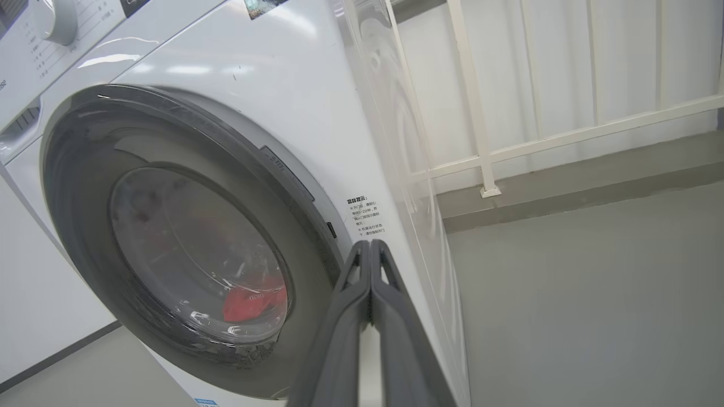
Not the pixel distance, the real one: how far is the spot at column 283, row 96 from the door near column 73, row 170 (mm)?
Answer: 301 millimeters.
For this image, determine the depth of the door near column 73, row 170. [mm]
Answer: 329 millimeters.
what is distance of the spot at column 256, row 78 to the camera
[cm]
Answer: 25.5 centimeters.
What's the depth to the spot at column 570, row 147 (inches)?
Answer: 39.4 inches.
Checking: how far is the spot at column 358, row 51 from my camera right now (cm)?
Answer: 25.5 centimeters.
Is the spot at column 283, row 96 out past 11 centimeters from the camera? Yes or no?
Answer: Yes.
